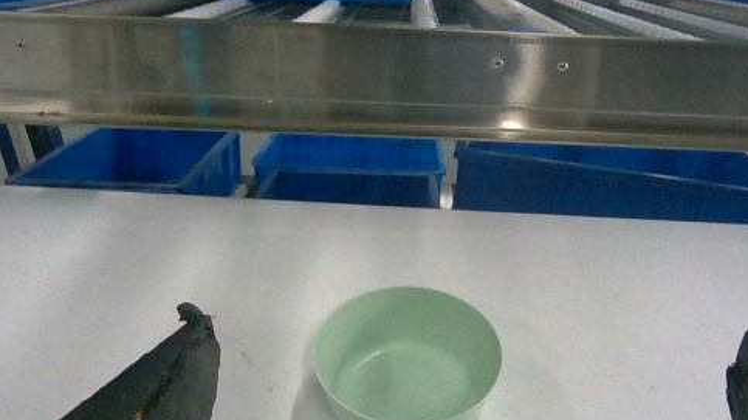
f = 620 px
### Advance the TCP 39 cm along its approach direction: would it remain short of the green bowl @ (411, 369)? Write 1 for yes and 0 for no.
0

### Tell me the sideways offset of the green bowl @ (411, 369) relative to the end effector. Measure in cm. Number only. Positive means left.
+2.2

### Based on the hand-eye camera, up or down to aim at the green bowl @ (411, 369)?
down

